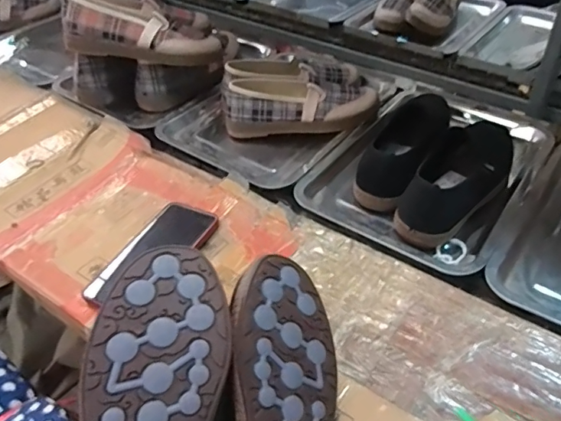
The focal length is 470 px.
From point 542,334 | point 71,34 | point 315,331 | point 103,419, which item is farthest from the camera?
point 71,34

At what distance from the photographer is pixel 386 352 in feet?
1.529

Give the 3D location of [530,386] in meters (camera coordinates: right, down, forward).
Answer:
(0.238, 0.169, 0.423)

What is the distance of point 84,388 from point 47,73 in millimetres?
885

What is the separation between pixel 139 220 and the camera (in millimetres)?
657

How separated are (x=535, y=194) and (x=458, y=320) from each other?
0.270 m

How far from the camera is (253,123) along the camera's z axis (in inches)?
29.97

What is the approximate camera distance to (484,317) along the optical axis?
48.5cm

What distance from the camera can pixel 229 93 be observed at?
759mm

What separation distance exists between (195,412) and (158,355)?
49mm

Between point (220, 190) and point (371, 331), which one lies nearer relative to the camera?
point (371, 331)

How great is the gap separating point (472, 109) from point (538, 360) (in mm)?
476

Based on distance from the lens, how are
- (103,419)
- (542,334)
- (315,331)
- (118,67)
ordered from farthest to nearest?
(118,67)
(542,334)
(315,331)
(103,419)

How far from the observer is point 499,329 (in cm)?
47.3

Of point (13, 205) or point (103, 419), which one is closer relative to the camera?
point (103, 419)

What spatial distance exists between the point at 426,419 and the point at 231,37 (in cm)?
85.0

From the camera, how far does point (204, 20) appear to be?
900mm

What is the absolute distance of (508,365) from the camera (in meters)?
0.443

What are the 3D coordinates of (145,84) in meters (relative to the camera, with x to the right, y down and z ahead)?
(-0.226, -0.213, 0.842)

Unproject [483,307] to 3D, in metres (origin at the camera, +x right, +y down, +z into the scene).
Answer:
(0.223, 0.107, 0.494)

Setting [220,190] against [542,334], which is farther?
[220,190]

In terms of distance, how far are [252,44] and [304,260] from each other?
24.90 inches

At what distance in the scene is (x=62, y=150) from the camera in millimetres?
786
